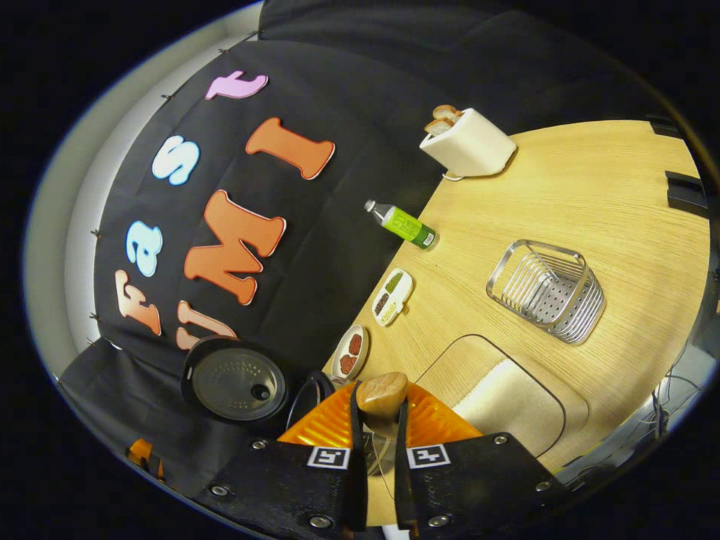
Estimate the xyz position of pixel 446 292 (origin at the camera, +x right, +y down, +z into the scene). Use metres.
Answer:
(0.183, 0.055, 0.482)

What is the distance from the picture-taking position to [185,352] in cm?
90.0

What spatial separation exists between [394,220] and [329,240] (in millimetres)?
320

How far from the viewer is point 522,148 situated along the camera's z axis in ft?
1.31

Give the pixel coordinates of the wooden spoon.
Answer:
[381, 396]

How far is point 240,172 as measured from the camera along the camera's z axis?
0.70 m

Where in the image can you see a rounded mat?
(508,398)

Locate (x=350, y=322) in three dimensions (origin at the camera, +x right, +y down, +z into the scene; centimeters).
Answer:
(-4.0, 24.3, 95.2)

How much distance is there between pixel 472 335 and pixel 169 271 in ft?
3.49

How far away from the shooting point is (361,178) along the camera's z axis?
30.49 inches

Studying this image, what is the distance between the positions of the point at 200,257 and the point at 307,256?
16.79 inches

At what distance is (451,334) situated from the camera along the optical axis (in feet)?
1.31

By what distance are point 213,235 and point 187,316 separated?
0.43 meters

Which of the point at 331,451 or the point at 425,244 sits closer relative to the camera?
the point at 331,451

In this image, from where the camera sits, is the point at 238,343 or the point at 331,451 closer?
the point at 331,451

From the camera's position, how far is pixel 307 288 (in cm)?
87.6

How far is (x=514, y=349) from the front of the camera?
0.837 feet

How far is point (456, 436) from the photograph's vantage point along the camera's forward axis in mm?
71

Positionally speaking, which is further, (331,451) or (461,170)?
(461,170)
